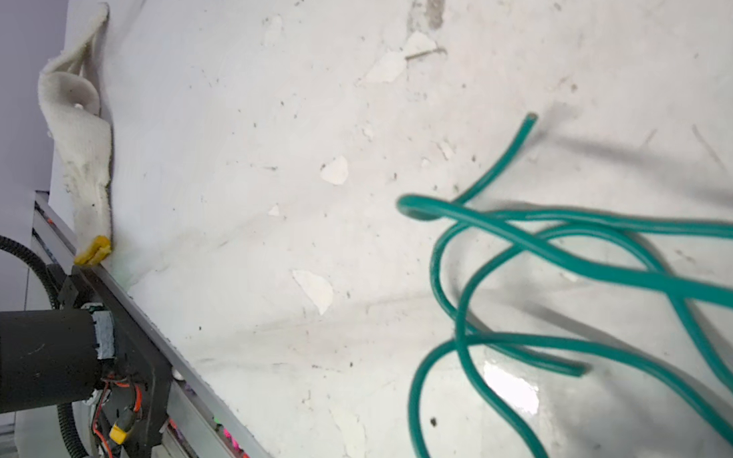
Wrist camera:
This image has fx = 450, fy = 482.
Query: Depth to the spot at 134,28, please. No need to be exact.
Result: 38 centimetres
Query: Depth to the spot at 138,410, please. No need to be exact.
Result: 30 centimetres
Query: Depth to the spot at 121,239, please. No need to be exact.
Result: 37 centimetres
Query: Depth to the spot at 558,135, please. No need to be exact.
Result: 12 centimetres
